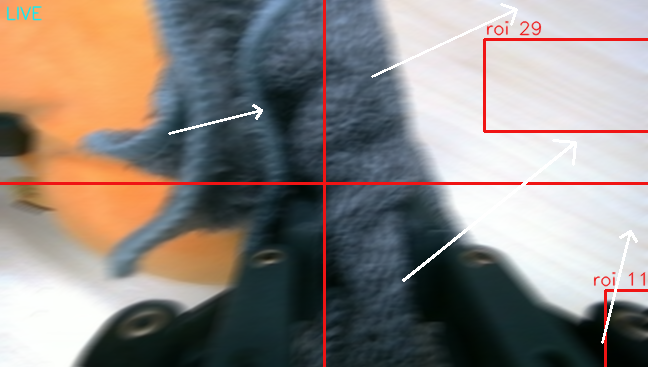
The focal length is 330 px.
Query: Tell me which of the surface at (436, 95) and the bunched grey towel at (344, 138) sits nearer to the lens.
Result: bunched grey towel at (344, 138)
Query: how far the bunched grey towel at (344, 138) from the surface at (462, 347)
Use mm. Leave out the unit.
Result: 48
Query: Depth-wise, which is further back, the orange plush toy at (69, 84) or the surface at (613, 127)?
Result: surface at (613, 127)
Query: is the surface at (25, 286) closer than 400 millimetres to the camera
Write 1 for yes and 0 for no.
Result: 1
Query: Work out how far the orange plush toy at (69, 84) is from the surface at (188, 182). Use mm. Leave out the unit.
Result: 46
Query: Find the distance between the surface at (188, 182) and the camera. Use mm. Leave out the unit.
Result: 83
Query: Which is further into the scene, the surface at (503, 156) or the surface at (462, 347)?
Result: surface at (503, 156)
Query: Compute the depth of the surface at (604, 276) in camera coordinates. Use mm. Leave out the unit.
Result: 175
